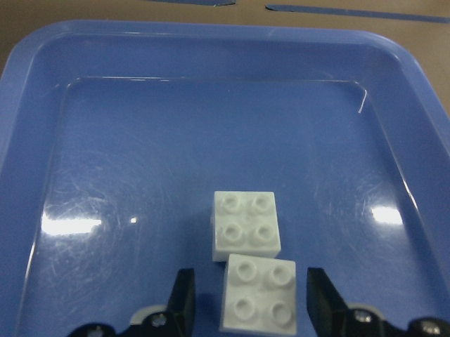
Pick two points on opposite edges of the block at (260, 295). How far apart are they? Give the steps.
True size ≈ 3.3 cm
Edge pixels: (223, 292), (295, 298)
Size in pixels = √((295 − 223)² + (298 − 292)²) = 72 px
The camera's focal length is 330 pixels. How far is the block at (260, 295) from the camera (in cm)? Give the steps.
Distance from the camera = focal length × true size ÷ size in pixels = 330 × 3.3 ÷ 72 = 15.1 cm
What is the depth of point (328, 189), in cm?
20.3
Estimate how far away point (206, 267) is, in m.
0.170
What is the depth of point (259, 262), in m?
0.154
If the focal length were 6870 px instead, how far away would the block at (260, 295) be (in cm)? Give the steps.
Distance from the camera = focal length × true size ÷ size in pixels = 6870 × 3.3 ÷ 72 = 314.9 cm
